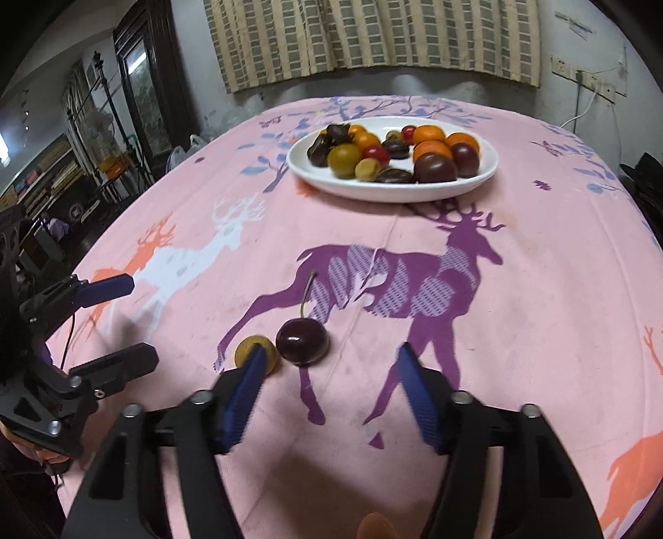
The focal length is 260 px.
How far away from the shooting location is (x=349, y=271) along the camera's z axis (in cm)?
18.6

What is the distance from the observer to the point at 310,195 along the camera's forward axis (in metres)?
0.260

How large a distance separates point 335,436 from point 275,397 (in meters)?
0.042

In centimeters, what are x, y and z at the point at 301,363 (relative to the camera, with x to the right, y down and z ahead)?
(-1.8, 4.6, 13.9)

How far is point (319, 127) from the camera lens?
0.430m

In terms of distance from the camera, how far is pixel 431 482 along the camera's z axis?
0.089m

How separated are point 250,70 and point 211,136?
59.0cm

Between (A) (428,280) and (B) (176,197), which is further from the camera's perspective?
(B) (176,197)

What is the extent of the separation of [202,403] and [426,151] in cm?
26.4

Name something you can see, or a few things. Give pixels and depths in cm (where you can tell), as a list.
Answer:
- dark cherry (302,341): 13.4 cm
- small yellow fruit (244,351)
- cabinet (140,91)
- white plate (476,182): 18.6 cm

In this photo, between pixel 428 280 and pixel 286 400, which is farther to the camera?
pixel 428 280

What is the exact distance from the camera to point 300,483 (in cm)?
9.9

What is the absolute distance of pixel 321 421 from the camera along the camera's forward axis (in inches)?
4.82

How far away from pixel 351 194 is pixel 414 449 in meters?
0.196

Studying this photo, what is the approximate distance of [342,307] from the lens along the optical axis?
16.8 cm

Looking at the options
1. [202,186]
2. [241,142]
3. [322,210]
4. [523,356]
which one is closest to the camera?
[523,356]

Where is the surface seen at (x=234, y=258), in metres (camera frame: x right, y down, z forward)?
(-0.090, -0.022, 0.221)

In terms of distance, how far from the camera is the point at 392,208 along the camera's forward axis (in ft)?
0.737
